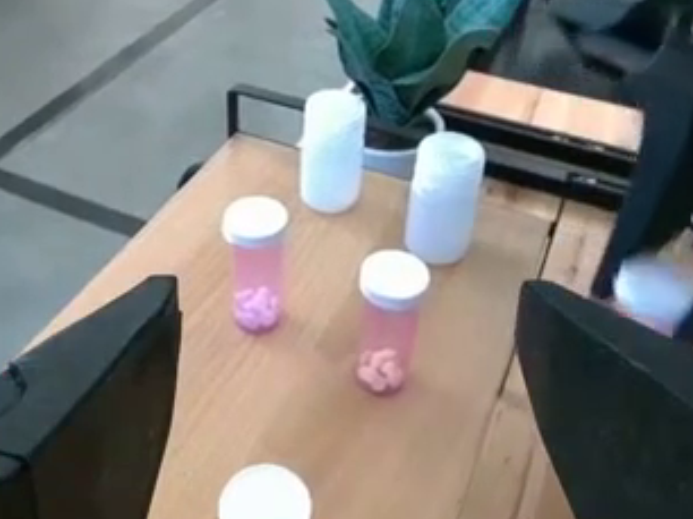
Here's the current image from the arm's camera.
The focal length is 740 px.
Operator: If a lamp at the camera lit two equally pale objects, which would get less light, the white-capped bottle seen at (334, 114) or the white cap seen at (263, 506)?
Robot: The white-capped bottle
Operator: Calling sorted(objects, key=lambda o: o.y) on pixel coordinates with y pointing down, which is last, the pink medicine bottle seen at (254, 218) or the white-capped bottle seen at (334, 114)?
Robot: The pink medicine bottle
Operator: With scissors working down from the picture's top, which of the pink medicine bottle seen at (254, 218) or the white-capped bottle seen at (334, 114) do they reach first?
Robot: The white-capped bottle
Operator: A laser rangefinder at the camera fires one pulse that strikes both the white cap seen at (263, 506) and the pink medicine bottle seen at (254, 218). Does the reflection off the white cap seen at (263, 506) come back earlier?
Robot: Yes
